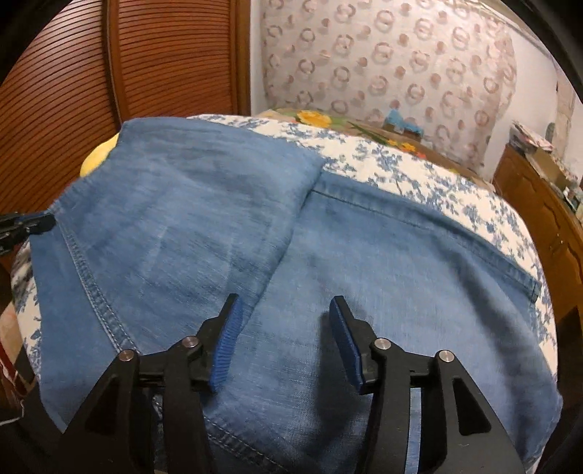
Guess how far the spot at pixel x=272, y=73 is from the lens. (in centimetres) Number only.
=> 167.9
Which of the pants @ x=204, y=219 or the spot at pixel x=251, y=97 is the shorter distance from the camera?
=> pants @ x=204, y=219
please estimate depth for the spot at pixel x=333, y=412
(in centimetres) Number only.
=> 8.5
